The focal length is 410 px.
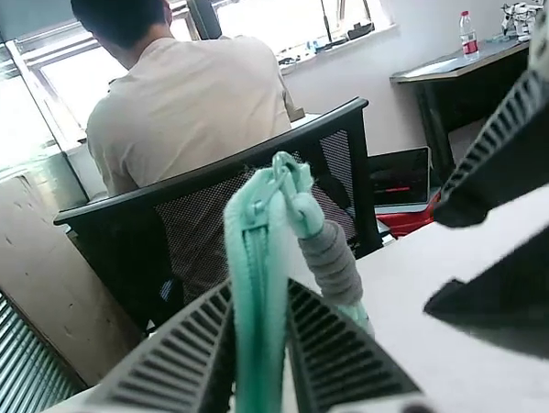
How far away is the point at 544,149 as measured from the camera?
0.337 feet

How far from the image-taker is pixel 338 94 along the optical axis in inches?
101.90

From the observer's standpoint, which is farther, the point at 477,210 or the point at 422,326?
the point at 422,326

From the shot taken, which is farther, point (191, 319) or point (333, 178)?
point (333, 178)

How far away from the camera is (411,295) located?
16.57 inches

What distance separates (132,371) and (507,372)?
0.298 meters

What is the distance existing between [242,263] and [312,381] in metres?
0.037

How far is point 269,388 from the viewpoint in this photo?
10.9 cm

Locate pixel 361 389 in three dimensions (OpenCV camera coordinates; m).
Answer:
(0.018, 0.038, 0.086)

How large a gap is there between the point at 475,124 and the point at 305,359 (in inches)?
99.65

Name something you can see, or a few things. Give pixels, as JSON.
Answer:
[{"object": "zipper band", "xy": [259, 285]}]

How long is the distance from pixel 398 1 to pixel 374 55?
34.0 centimetres

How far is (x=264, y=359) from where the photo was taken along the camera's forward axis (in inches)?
4.29

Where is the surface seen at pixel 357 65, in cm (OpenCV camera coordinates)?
(52.0, -87.7, 258.0)

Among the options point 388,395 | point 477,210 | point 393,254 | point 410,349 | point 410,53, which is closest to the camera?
point 388,395

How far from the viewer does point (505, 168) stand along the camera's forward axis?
0.377 feet

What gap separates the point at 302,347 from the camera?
0.336 feet

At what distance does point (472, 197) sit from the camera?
13.3 centimetres
